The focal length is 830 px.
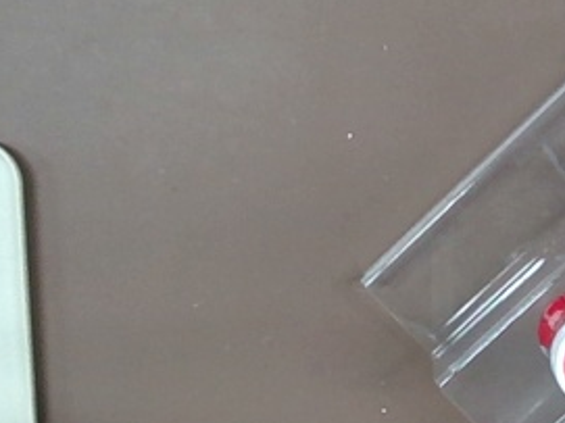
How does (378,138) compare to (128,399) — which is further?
(128,399)

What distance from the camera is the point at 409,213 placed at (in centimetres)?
60.1

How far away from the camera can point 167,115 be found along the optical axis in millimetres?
628

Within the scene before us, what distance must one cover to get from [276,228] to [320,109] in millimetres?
93

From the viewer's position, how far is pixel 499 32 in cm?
57.6

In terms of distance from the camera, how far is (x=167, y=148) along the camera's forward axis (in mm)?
631

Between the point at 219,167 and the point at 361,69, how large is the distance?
0.414 ft

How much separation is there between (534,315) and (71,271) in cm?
34.5

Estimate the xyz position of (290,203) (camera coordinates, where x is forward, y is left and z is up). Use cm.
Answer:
(61.8, -0.7, 0.6)

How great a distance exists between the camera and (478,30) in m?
0.579

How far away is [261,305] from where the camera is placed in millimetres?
630

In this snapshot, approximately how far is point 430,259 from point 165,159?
0.207 m

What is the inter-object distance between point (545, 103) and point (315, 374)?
10.36 inches

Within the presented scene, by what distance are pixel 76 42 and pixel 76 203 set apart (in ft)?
0.380

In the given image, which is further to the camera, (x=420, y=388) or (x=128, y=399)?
(x=128, y=399)

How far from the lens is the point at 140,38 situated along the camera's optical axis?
625 mm

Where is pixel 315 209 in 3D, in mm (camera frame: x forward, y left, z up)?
(615, -25, 1)

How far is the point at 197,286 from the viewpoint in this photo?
63.8 cm

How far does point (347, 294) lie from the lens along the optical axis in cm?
61.7

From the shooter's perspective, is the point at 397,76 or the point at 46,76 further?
the point at 46,76

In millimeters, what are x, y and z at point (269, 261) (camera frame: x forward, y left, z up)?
(626, 9, -37)
